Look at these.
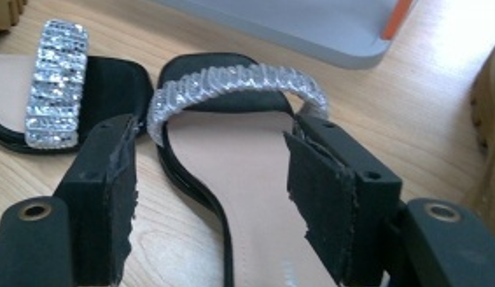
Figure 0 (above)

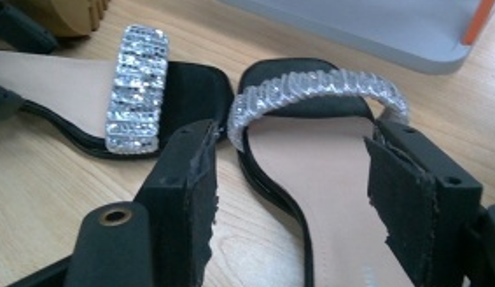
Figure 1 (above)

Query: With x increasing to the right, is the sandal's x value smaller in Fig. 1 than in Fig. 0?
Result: no
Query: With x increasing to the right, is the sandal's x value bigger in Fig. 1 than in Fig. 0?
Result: yes
